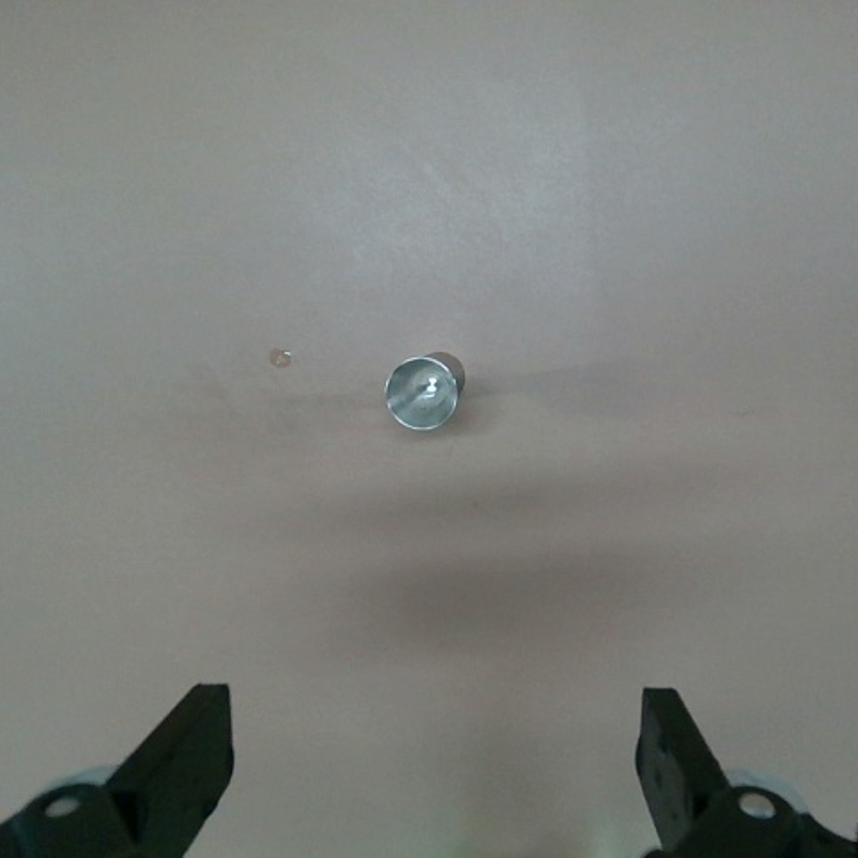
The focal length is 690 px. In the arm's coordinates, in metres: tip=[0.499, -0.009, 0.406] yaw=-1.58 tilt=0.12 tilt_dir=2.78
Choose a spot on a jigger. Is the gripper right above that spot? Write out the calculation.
Jigger: at (426, 392)
Spot straight below the gripper: (491, 413)
Offset right in the picture ≈ -0.040 m
Offset up in the picture ≈ 0.033 m
Picture right, in the arm's axes = (cos(yaw), sin(yaw)) = (cos(-1.58), sin(-1.58)) = (-0.009, -1.000)
Picture up, in the arm's axes = (-sin(yaw), cos(yaw)) = (1.000, -0.009)
Move = offset right · picture right + offset up · picture up = -0.040 · (-0.009, -1.000) + 0.033 · (1.000, -0.009) = (0.033, 0.040) m
Goal = tip + move = (0.499, -0.009) + (0.033, 0.040) = (0.532, 0.031) m
Distance to move = √(0.033² + 0.040²) = 0.052 m
Lined up (within 0.02 m)? 0.052 ≥ 0.02, so no
